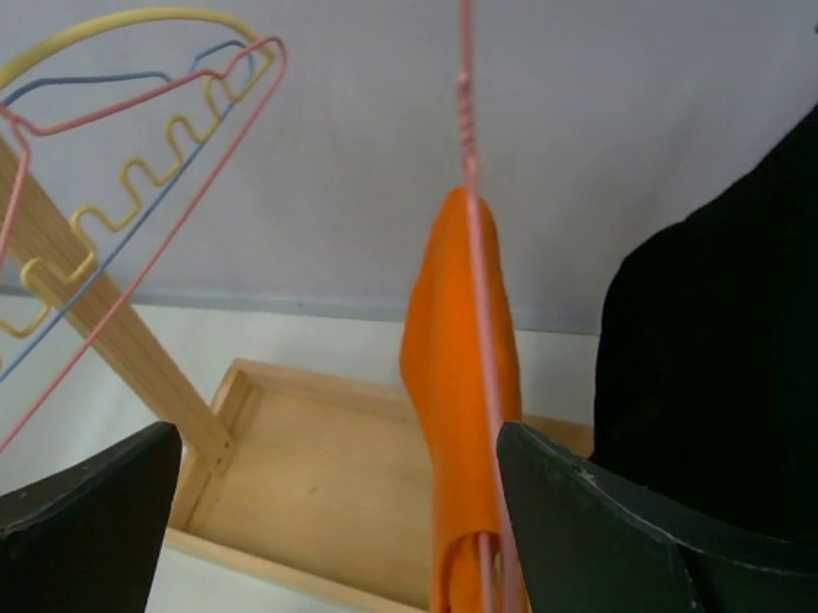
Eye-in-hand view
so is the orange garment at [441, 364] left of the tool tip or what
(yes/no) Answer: no
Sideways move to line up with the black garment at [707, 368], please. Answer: 17.1 cm to the right to line up with the black garment at [707, 368].
